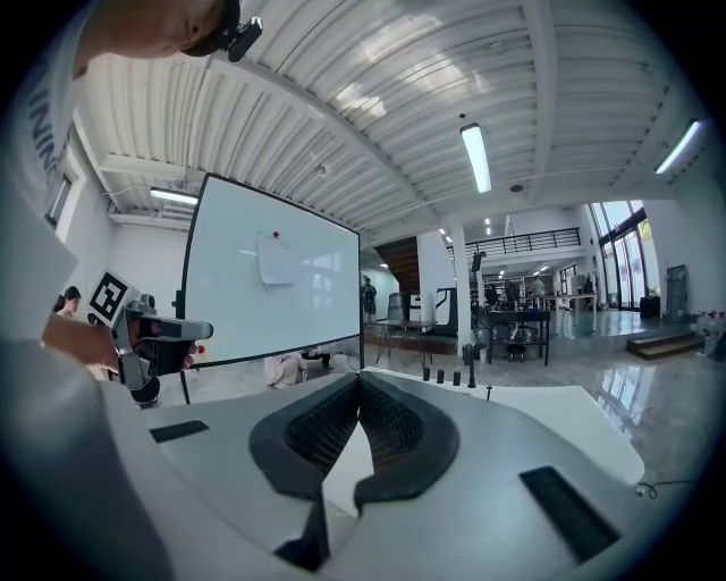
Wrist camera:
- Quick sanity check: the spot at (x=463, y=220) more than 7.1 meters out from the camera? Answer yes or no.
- no
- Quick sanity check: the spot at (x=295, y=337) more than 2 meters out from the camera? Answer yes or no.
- no
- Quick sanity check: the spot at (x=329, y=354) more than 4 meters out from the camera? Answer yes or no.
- no
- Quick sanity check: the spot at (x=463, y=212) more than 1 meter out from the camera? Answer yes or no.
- yes
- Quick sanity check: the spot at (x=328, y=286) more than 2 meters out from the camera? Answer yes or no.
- no
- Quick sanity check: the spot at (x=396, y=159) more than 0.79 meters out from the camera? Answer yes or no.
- yes
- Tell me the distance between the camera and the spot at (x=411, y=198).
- 2.55 meters
